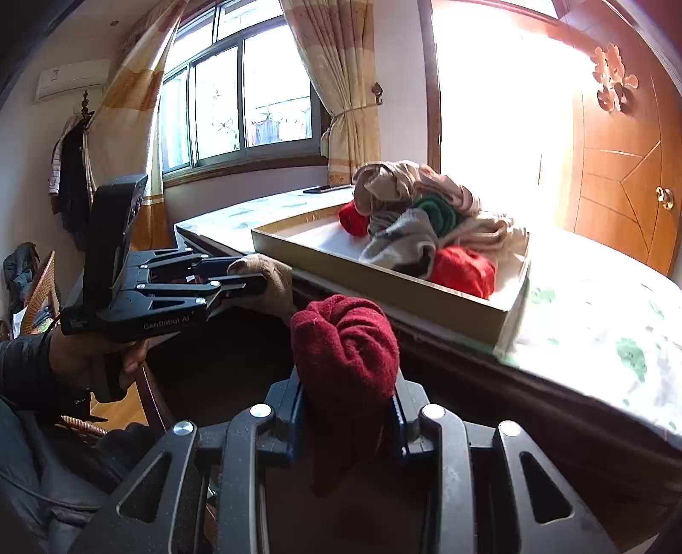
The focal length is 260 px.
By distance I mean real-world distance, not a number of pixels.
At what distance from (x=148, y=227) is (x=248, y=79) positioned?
1294 millimetres

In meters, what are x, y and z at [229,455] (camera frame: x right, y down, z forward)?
(-0.031, 0.043, 0.055)

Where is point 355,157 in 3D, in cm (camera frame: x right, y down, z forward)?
(4.9, -64.2, 111.5)

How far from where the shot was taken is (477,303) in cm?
14.9

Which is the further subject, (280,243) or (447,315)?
(280,243)

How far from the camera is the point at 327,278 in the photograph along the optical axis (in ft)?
0.78

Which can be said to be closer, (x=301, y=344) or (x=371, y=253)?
(x=301, y=344)

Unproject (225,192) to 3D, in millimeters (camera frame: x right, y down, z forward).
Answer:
(-779, -658, 1484)

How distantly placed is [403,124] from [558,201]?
38.90 inches

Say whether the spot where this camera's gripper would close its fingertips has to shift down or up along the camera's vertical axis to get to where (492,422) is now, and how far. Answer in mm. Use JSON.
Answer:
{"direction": "down", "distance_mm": 46}

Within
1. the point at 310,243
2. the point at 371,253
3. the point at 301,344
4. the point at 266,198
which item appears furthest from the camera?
the point at 266,198

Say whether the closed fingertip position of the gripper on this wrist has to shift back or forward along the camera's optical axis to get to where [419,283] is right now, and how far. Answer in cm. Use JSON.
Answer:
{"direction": "forward", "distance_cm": 4.2}

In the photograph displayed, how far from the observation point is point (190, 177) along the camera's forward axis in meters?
1.54

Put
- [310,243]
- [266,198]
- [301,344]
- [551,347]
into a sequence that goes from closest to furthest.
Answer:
[301,344] < [551,347] < [310,243] < [266,198]

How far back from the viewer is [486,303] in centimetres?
14.6

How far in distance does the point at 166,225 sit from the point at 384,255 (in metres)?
2.17

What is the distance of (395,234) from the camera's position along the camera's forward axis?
0.23 meters

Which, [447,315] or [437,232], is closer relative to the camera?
[447,315]

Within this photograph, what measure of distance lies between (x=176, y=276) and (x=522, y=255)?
1.321 feet

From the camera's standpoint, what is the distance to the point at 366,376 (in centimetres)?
8.0

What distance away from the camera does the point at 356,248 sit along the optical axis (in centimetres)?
31.1

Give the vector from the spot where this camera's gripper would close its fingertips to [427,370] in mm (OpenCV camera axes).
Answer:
(52, 14, 29)

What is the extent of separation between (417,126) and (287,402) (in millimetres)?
1319

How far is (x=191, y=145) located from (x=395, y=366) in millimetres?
2196

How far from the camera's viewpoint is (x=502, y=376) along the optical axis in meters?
0.13

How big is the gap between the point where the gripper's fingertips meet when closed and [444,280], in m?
0.11

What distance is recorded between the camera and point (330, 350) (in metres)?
0.08
